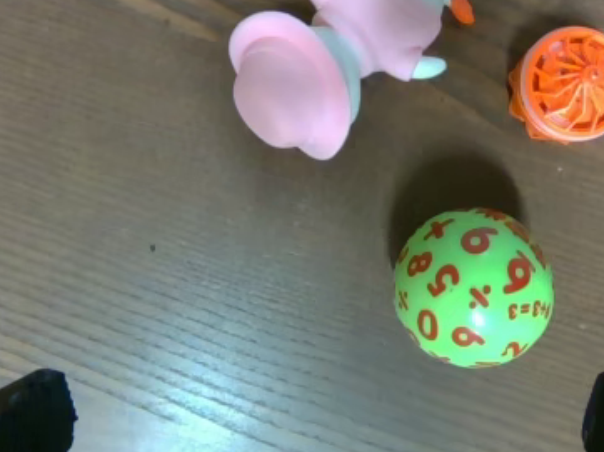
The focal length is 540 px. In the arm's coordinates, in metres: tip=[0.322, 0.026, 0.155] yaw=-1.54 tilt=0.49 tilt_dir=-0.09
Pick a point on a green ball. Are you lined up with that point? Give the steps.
Green ball: at (473, 274)
Spot straight below the gripper: (293, 288)
Offset right in the image ~ 0.065 m
Offset up in the image ~ 0.014 m
Image right, in the arm's axes = (cos(yaw), sin(yaw)) = (cos(-1.54), sin(-1.54)) = (0.031, -1.000)
Image up, in the arm's axes = (-sin(yaw), cos(yaw)) = (1.000, 0.031)
Move = offset right * image right + offset up * image up = 0.065 * (0.031, -1.000) + 0.014 * (1.000, 0.031) = (0.016, -0.065) m
Target = tip + move = (0.322, 0.026) + (0.016, -0.065) = (0.338, -0.039) m
Distance to move = sqrt(0.016**2 + (-0.065)**2) = 0.067 m
Lined up (within 0.02 m)? 0.067 >= 0.02, so no
